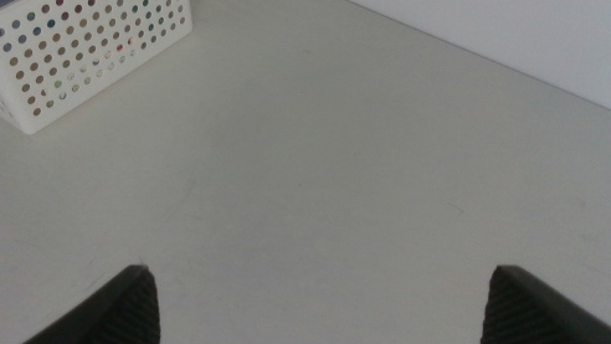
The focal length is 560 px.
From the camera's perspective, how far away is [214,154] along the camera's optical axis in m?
0.561

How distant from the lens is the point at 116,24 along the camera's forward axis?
0.585 m

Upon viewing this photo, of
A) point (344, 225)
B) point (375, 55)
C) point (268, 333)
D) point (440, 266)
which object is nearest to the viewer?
point (268, 333)

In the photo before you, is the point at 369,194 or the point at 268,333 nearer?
the point at 268,333

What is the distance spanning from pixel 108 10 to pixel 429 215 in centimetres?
37.6

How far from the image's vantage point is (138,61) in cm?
64.7

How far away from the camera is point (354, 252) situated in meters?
0.477

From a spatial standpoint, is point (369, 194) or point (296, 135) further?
point (296, 135)

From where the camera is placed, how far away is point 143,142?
57.5 cm

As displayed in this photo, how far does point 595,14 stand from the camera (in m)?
0.534

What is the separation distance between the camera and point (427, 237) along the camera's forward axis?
0.485m

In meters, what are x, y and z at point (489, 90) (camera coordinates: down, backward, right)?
(-0.089, -0.610, 0.199)

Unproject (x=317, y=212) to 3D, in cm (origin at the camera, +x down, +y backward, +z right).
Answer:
(3.7, -50.7, 1.1)

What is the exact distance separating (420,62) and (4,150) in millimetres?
459

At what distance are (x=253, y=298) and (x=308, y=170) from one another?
0.143 metres

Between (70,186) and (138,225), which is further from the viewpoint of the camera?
(70,186)

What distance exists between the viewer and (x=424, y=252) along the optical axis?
1.557 ft

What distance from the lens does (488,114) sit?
23.01 inches

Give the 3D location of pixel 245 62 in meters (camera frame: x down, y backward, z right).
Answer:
(-0.130, -0.661, -0.071)

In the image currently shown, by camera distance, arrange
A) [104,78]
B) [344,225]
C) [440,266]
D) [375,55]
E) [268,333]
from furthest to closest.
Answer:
1. [375,55]
2. [104,78]
3. [344,225]
4. [440,266]
5. [268,333]

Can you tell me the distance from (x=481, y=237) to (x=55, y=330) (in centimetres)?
43.9

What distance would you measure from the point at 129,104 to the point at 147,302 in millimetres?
542

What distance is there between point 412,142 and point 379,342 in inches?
8.44
